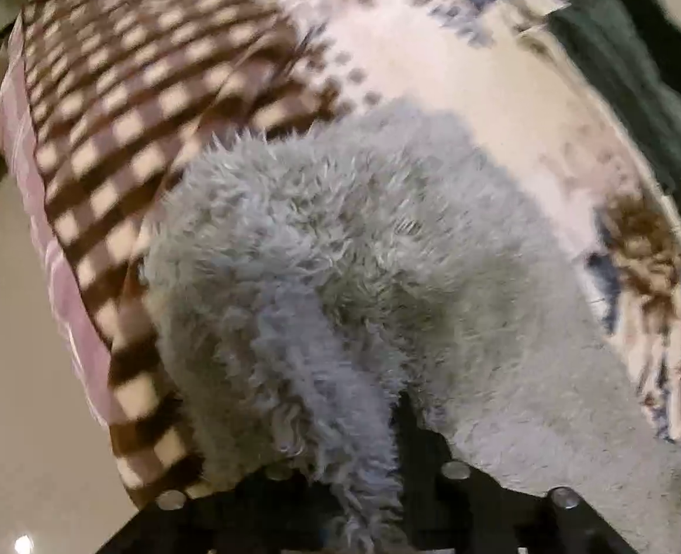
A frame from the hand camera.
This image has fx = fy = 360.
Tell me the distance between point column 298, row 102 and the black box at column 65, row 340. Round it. not visible
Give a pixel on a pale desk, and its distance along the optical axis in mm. no pale desk in view
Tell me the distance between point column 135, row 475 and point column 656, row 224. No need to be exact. 471mm
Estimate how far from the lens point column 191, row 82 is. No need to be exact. 172mm
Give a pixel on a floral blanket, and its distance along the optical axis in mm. column 419, row 57, 224mm
